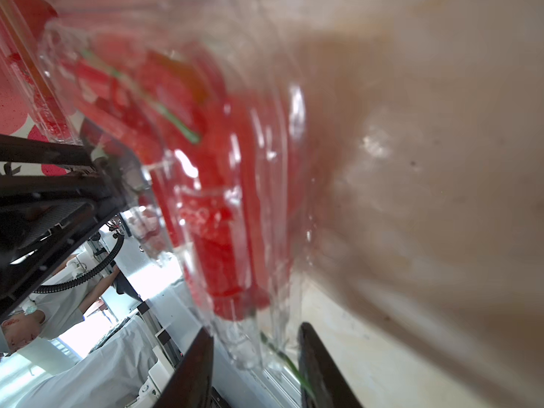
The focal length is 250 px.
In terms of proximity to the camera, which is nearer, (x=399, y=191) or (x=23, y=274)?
(x=399, y=191)

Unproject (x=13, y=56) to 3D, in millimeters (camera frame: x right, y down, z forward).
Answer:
(-165, -87, 142)

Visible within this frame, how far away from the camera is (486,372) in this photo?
73 millimetres

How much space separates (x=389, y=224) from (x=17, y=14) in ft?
0.73

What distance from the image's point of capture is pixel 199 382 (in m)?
0.08

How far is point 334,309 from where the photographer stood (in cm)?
10.3

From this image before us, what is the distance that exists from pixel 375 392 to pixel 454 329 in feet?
0.20

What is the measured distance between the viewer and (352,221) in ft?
0.25

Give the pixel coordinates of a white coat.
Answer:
(88, 387)

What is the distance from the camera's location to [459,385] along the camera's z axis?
81 mm

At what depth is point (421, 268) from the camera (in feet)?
0.23

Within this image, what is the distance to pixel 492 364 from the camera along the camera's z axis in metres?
0.07

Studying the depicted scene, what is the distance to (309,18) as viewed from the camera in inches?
2.09

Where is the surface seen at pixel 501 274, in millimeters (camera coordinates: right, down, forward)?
(49, 14, 58)

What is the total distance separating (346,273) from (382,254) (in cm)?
1.7

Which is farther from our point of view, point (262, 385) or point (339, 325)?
point (262, 385)

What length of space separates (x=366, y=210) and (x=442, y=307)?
1.22 inches

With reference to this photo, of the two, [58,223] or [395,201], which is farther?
[58,223]
